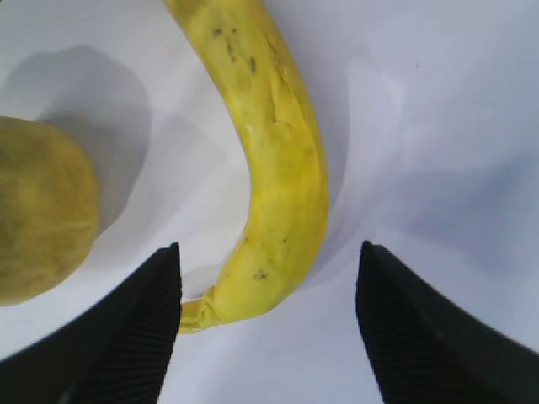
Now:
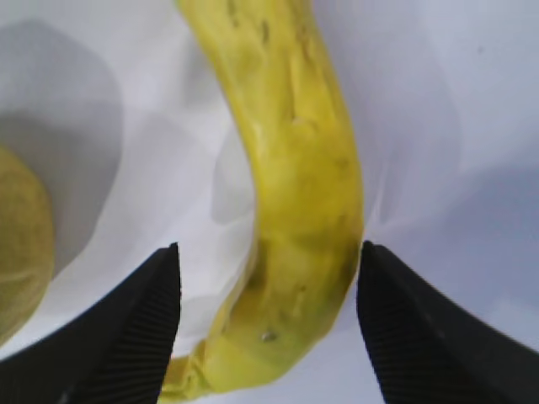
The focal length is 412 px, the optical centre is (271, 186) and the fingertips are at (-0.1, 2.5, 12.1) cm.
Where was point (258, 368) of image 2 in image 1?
[253, 300]
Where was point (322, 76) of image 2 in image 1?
[293, 93]
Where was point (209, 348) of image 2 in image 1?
[217, 290]
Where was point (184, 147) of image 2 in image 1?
[198, 139]
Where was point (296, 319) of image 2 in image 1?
[280, 262]
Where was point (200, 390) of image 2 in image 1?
[211, 320]
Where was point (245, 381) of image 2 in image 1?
[244, 311]
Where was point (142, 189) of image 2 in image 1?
[166, 171]
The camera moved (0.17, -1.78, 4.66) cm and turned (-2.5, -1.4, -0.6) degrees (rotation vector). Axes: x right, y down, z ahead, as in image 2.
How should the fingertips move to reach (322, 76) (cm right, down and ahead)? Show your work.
In image 1: (293, 93)
Lens distortion: too large to triangulate
Depth by eye ≈ 10.1 cm
Right of the camera = (x - centre x) × depth / focal length = (322 - 271) × 10.1 / 412 = 1.3 cm
Down from the camera = (y - centre y) × depth / focal length = (76 - 186) × 10.1 / 412 = -2.7 cm
Offset = (right, down, depth) - fingertips = (1.3, -2.7, 10.1) - (-0.1, 2.5, 12.1) = (1.4, -5.2, -2.0) cm
Between the fingers? no
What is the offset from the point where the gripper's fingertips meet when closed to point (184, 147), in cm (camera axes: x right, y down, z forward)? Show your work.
In image 1: (198, 139)
Lens distortion: small
Without the rotation = (198, 139) rotated by (2.5, 1.4, 0.6) degrees = (209, 120)
Shift in y = 120 - 147 = -27 px
Pixels from centre = 120 - 186 = -66 px
Depth = (focal length × move down - pixels from centre × move ahead) / shift = (412 × (-1.78) - (-66) × 4.66) / (-27) = (-733.36 - (-307.56)) / (-27) = -425.8 / (-27) = 15.8 cm
Right of the camera = (x - centre x) × depth / focal length = (184 - 271) × 15.8 / 412 = -3.3 cm
Down from the camera = (y - centre y) × depth / focal length = (147 - 186) × 15.8 / 412 = -1.5 cm
Offset = (right, down, depth) - fingertips = (-3.3, -1.5, 15.8) - (-0.1, 2.5, 12.1) = (-3.2, -4.0, 3.7) cm
Between the fingers? no
